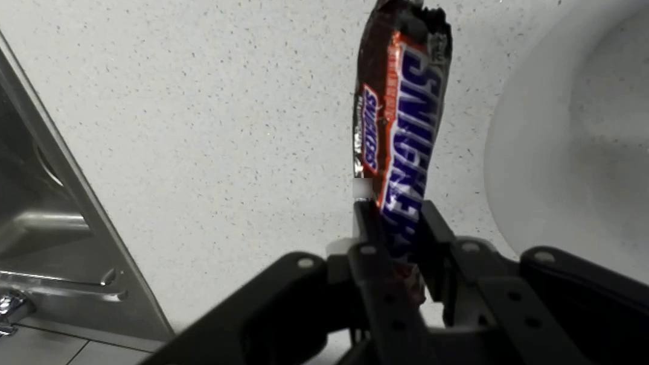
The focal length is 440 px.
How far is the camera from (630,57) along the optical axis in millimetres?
250

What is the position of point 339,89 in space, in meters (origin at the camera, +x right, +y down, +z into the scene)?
(0.011, -0.068, 0.321)

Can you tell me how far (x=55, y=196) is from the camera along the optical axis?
74.5 cm

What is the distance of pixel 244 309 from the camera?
0.100 m

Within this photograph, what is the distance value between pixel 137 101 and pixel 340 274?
1.102ft

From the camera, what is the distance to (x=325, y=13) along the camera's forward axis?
0.964ft

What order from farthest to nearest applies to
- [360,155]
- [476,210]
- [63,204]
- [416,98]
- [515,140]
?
[63,204], [476,210], [515,140], [360,155], [416,98]

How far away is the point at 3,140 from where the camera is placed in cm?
71.7

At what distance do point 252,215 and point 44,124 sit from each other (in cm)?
24.2

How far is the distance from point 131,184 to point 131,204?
1.18 inches

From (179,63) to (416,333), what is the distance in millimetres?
327

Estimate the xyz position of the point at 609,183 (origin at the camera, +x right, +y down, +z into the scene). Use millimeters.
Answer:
(184, 0, 289)

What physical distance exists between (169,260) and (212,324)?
1.481ft

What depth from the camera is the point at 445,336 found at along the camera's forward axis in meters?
0.093

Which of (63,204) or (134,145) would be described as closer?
(134,145)

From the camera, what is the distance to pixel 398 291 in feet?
0.326

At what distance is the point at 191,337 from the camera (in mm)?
91

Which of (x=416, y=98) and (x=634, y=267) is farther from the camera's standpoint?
(x=634, y=267)

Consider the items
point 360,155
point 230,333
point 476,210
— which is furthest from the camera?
point 476,210

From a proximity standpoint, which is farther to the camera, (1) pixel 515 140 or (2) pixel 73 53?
(2) pixel 73 53

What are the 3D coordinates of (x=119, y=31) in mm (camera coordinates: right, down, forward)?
(-168, -124, 358)

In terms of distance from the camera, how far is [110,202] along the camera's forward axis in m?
0.491

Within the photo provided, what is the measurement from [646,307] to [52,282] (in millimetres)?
766
